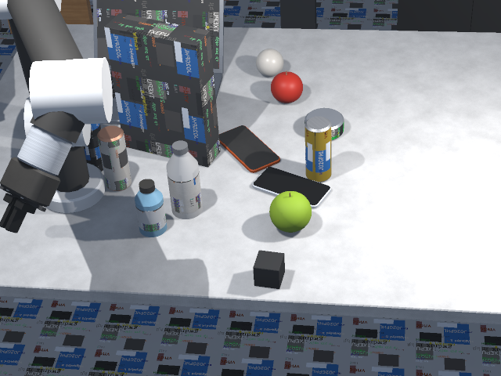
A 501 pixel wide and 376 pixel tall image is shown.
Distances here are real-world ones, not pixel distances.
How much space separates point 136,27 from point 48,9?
0.373 m

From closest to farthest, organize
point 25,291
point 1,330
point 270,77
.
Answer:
point 25,291 < point 270,77 < point 1,330

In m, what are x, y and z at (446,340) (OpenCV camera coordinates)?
(0.517, 0.401, 2.657)

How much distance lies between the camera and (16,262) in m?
1.929

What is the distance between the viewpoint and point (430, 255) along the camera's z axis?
6.186ft

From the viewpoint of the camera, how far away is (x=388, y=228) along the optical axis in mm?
1951

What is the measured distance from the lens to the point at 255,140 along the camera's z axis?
85.82 inches

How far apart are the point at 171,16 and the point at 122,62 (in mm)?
365

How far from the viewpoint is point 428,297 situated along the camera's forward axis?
1.803 m

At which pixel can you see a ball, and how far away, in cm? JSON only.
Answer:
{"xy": [269, 63], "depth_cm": 234.0}

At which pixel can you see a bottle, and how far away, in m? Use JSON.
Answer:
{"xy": [150, 209], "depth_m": 1.921}

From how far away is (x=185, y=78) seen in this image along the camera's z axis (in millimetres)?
2002

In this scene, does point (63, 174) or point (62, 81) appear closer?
point (62, 81)

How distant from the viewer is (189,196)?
77.41 inches

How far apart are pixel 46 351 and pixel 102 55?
2.715ft

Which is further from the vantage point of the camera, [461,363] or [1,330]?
[1,330]

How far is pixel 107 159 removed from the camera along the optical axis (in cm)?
202.7

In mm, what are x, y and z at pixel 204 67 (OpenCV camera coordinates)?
(-91, -238, 1998)

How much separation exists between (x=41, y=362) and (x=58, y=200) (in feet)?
2.641
